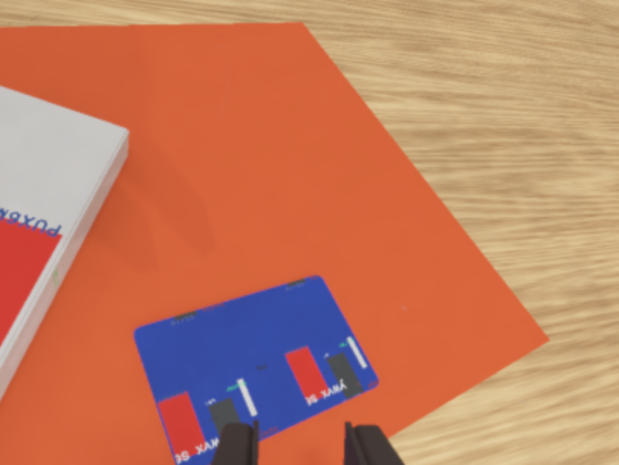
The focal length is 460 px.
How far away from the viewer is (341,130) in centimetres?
27.8

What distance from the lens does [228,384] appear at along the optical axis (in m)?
0.166

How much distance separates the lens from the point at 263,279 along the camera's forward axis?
0.651 ft

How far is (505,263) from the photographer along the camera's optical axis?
0.261m

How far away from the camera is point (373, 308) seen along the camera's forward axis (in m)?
0.211

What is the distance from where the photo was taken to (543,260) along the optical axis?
10.80 inches

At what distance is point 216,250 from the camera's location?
0.198 metres

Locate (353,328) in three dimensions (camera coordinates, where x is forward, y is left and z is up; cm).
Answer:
(20.1, -1.8, -4.2)

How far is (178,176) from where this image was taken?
214 mm

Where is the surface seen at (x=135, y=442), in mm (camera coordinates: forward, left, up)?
(144, 57, -69)
